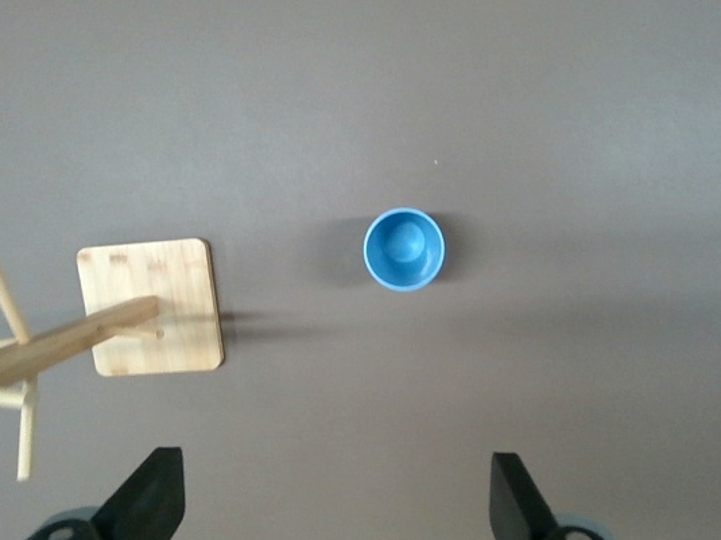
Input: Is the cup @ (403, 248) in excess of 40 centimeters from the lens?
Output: yes
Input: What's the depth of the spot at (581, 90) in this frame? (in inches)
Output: Around 22.5 inches.
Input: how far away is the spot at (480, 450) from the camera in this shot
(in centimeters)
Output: Close to 63.5 centimeters.
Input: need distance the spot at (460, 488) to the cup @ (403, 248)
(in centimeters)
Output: roughly 31.0 centimeters
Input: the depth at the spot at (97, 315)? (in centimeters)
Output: Looks like 52.0 centimeters.
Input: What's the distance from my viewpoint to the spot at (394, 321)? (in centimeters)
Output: About 62.1 centimeters from the camera.
